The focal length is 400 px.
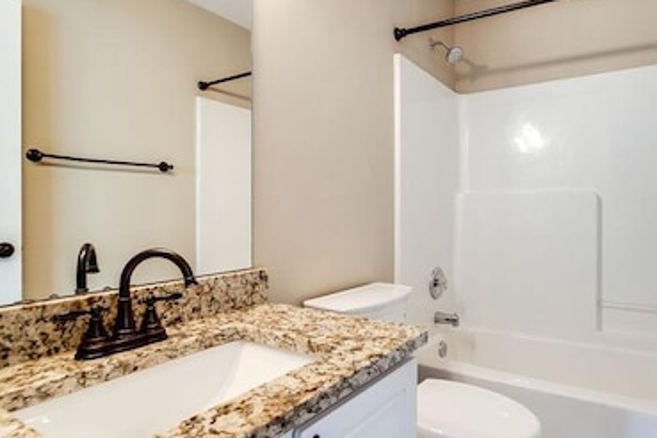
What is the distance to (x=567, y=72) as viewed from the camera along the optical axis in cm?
207

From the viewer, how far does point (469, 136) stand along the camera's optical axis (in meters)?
2.44

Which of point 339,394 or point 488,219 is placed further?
point 488,219

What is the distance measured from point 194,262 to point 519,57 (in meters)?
2.14

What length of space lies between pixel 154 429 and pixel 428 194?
1666mm

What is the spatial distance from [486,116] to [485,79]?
24 cm

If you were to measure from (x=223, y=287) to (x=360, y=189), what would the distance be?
2.41 ft

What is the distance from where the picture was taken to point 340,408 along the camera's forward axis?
75 cm

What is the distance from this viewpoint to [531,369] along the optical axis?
2067 mm

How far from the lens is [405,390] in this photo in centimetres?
91

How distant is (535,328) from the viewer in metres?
2.11

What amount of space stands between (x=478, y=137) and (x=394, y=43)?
86cm

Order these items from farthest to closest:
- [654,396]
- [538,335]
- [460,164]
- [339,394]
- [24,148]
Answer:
[460,164] > [538,335] > [654,396] > [24,148] > [339,394]

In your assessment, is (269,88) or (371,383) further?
(269,88)

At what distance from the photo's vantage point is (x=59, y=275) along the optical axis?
3.18ft

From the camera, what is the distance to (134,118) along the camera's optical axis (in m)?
1.08

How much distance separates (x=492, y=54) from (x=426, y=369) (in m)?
1.90

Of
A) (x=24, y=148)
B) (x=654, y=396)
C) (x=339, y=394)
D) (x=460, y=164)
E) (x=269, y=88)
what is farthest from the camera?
(x=460, y=164)

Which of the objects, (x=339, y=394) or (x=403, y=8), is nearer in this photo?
(x=339, y=394)

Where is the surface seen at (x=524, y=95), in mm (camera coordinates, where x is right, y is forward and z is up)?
(1187, 2210, 740)

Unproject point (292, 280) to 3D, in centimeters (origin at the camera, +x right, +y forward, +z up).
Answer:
(-10, 145, -21)

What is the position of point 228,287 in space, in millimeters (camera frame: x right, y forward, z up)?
(-259, 1232, -196)

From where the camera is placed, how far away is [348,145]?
166cm
